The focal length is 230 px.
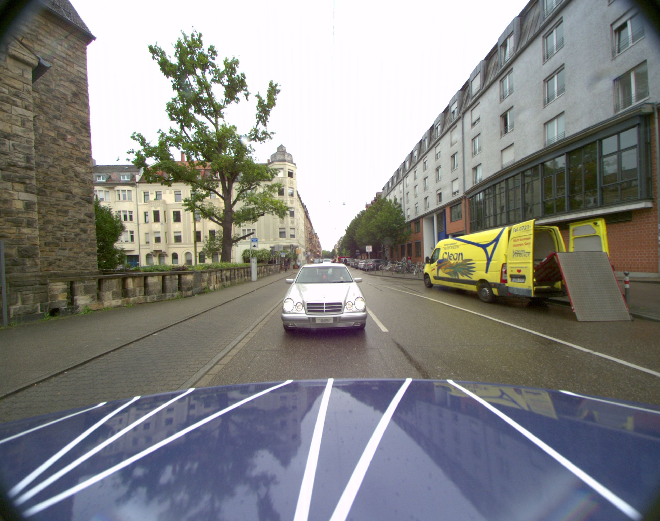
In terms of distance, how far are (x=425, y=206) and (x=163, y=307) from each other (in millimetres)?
32901

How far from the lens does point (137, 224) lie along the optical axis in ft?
132

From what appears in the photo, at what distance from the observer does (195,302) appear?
924 cm

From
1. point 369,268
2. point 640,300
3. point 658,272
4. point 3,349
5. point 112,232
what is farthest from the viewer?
point 369,268

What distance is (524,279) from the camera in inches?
242

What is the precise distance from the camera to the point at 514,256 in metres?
6.50

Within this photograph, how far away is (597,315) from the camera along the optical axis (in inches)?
211

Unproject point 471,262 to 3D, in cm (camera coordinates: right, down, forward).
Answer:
(506, 0, 834)

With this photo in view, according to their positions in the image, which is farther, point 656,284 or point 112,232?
point 112,232

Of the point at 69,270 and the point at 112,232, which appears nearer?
the point at 69,270

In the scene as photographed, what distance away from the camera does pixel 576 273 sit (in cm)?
559

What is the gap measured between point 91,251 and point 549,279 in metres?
16.1

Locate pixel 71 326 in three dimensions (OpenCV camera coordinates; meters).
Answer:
(-6.73, 1.64, 6.00)

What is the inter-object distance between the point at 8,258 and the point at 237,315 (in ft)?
17.8

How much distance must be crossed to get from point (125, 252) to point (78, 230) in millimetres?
5753

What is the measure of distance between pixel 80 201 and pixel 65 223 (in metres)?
1.03

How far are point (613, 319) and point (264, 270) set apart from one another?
2038 centimetres

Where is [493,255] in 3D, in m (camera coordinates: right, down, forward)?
(5.13, -0.24, 7.34)

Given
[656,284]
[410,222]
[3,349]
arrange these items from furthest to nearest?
1. [410,222]
2. [656,284]
3. [3,349]

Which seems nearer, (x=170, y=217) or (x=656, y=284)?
(x=656, y=284)

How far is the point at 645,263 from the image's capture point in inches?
407

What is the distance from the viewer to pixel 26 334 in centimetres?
538

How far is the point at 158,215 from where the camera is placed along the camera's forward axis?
44367mm
